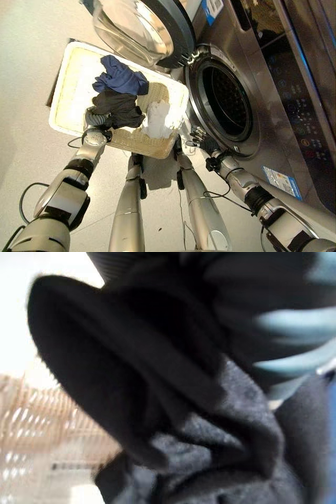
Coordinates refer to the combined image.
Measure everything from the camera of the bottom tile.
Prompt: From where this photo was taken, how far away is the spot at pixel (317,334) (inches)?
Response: Somewhere near 2.5 inches.

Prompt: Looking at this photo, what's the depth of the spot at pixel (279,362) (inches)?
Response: Approximately 2.9 inches.

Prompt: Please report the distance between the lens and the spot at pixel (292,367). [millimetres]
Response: It's 74 millimetres away.

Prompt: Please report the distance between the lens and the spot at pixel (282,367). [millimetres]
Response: That's 74 millimetres.

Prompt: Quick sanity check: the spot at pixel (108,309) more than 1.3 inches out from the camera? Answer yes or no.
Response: Yes

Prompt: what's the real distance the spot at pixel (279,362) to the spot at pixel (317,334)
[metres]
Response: About 0.016 metres apart.

